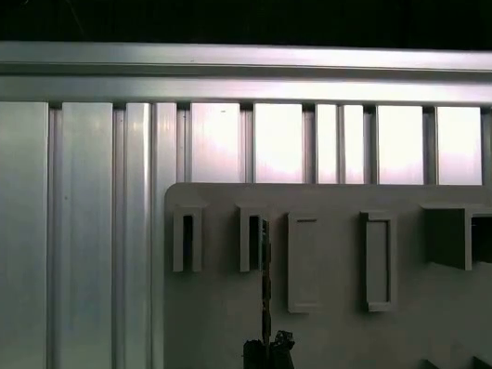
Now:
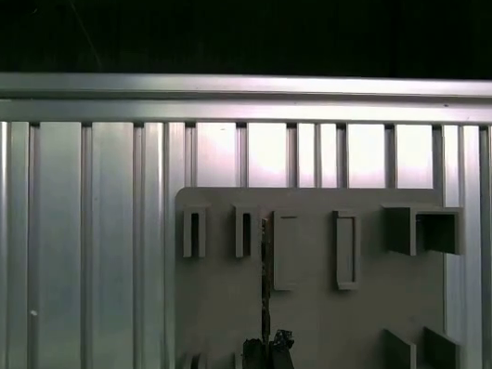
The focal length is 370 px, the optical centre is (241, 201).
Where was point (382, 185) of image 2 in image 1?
[420, 181]
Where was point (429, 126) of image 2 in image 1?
[477, 109]
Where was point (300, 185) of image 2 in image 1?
[319, 180]
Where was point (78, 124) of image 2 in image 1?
[45, 104]
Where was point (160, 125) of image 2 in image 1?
[146, 106]
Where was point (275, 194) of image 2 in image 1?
[288, 192]
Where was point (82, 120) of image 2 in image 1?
[49, 100]
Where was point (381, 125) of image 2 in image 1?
[419, 108]
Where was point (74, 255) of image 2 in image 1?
[39, 267]
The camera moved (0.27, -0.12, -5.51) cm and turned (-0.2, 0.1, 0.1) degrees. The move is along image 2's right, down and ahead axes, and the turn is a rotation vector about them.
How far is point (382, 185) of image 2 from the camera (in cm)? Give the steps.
In image 1: (420, 181)
Lens distortion: small
Corrected for the turn = (420, 181) rotated by (0.2, -0.1, -0.1) degrees = (419, 179)
Disparity in x = 419 - 382 = 37 px
Pixels from centre = 419 - 241 = 178 px
Depth = (focal length * move right - pixels from centre * move ahead) / disparity = (370 * 0.27 - 178 * (-5.51)) / 37 = (99.9 - (-980.78)) / 37 = 1080.68 / 37 = 29.2 cm
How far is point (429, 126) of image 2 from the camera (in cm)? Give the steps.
In image 1: (477, 109)
Lens distortion: small
Corrected for the turn = (477, 109) rotated by (0.2, -0.1, -0.1) degrees = (476, 107)
Disparity in x = 476 - 429 = 47 px
Pixels from centre = 476 - 241 = 235 px
Depth = (focal length * move right - pixels from centre * move ahead) / disparity = (370 * 0.27 - 235 * (-5.51)) / 47 = (99.9 - (-1294.85)) / 47 = 1394.75 / 47 = 29.7 cm
